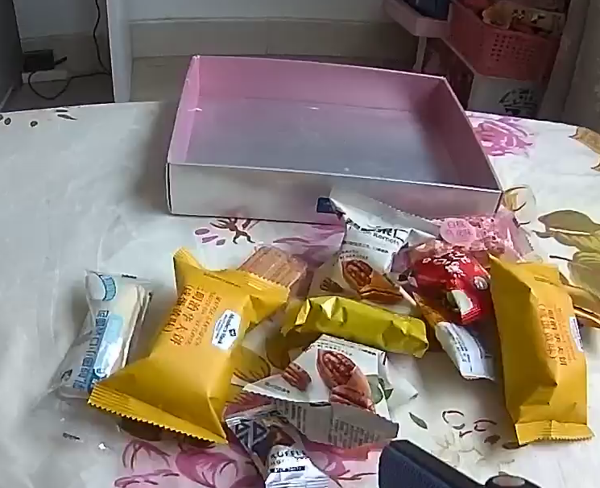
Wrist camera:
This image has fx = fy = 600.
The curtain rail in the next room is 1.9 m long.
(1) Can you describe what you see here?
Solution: I see a pile of wrapped snacks in various colours on a floral tablecloth, with an empty open box behind them.
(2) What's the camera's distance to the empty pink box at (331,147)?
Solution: 511 millimetres.
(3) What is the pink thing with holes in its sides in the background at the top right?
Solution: It is a plastic basket.
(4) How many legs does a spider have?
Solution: Eight legs
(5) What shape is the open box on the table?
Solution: The open box is rectangular.
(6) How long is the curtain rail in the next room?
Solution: 1.9 m
